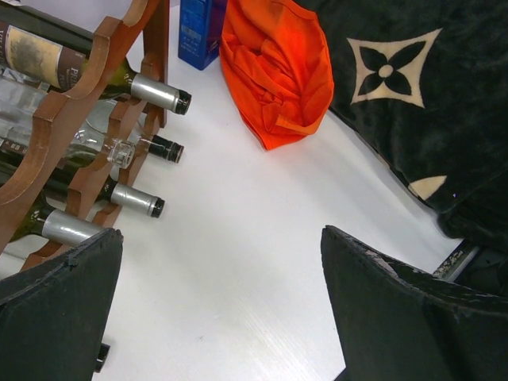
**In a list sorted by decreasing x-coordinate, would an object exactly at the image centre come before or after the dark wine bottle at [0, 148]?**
Before.

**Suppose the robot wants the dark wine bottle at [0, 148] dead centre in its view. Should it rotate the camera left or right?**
Left.

